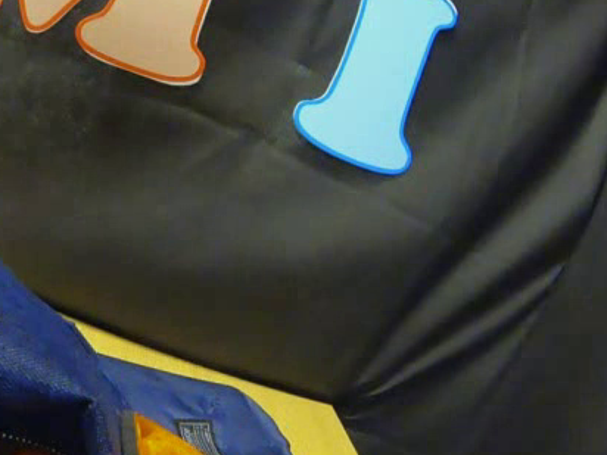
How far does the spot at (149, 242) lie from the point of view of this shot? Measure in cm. Its depth is about 52 cm.
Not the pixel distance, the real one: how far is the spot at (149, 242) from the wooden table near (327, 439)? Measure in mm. I get 379 mm.
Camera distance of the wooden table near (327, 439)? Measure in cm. 58 cm.
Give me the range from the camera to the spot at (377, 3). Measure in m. The spot at (377, 3) sits about 0.54 m away.
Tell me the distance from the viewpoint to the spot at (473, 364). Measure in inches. About 29 in.
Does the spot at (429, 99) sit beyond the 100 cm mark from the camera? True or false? False.
